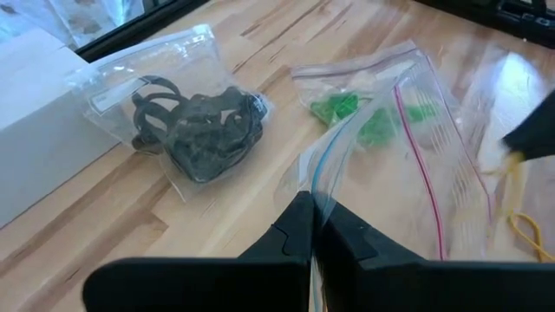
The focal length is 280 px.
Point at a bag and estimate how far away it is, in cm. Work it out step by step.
Location: (166, 100)
Edge pixels: (129, 48), (228, 172)
Size in the image = sqrt((228 - 129)**2 + (172 - 48)**2) = 159 px
Real size ~ 14.8 cm
Distance from the camera = focal length * real size / size in the image = 280 * 14.8 / 159 = 26.1 cm
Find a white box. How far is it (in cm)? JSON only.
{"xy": [53, 142], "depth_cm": 23.5}
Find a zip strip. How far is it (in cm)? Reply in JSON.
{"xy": [397, 94], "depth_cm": 35.0}
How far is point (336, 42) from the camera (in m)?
0.41
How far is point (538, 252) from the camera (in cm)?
24.9
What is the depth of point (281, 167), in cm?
28.7
